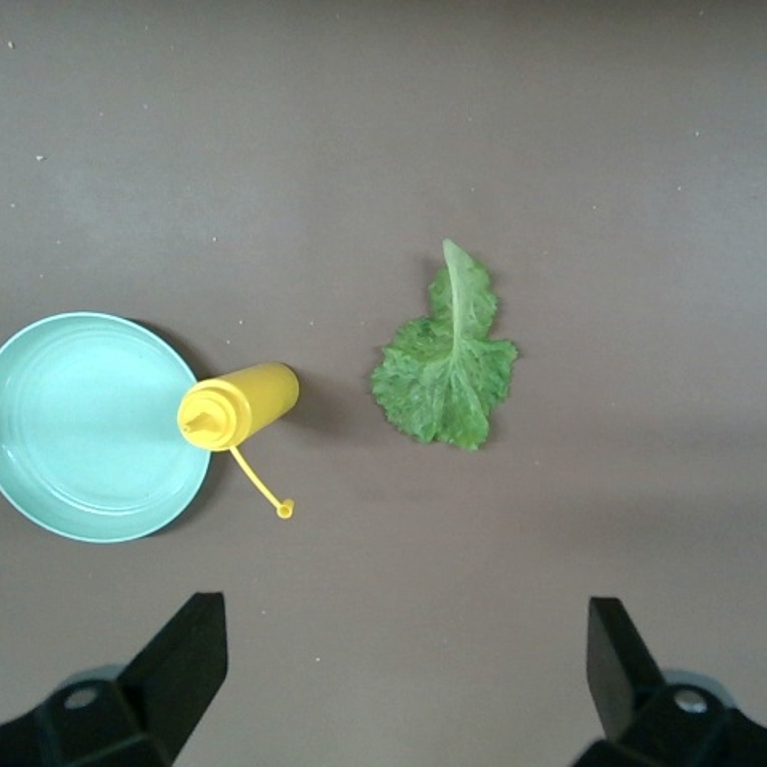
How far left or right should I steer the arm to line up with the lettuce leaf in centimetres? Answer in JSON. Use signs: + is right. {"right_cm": 1}
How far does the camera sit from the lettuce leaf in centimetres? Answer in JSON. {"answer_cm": 52}
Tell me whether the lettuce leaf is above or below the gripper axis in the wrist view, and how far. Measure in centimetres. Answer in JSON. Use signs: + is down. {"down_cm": -4}
